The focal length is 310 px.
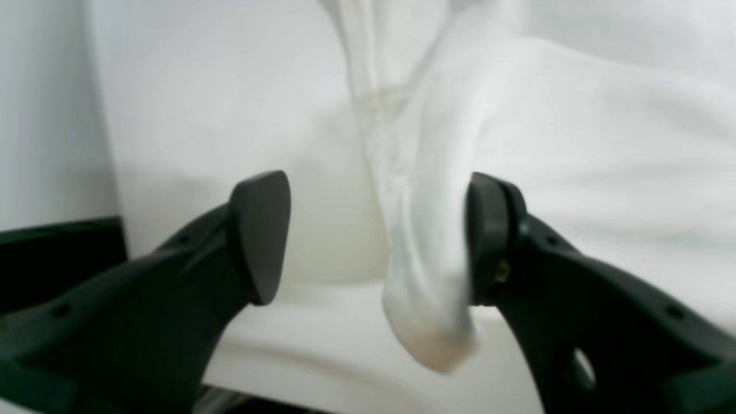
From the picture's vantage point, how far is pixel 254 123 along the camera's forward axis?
23.2 cm

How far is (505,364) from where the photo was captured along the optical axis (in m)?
0.18

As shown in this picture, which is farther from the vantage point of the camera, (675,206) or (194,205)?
(194,205)

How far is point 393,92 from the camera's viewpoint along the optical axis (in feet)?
0.60

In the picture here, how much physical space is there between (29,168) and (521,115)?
0.55m

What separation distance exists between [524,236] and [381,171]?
0.407 ft

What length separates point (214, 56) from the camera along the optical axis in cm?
23.9

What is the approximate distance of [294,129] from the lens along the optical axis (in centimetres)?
21.8

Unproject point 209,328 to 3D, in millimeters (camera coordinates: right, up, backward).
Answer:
(-41, -30, -78)

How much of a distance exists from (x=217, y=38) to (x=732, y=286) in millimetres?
339

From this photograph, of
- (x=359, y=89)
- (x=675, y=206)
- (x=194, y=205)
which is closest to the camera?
(x=675, y=206)

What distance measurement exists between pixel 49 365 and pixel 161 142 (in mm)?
275

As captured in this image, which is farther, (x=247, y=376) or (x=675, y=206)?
(x=247, y=376)

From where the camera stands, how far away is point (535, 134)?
0.458 feet

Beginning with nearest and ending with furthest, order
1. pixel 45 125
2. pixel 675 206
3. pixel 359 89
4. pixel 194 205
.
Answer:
1. pixel 675 206
2. pixel 359 89
3. pixel 194 205
4. pixel 45 125

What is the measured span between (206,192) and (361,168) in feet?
0.48

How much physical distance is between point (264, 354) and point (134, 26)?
0.29 m

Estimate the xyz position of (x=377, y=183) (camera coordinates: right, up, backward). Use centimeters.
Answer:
(0.2, 1.7, -19.5)

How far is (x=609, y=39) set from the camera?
143 mm

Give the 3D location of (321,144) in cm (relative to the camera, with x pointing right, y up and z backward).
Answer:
(-3.6, 4.5, -21.0)

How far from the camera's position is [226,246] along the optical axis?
0.267ft

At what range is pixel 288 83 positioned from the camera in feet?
0.71

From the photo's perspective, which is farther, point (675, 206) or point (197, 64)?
point (197, 64)
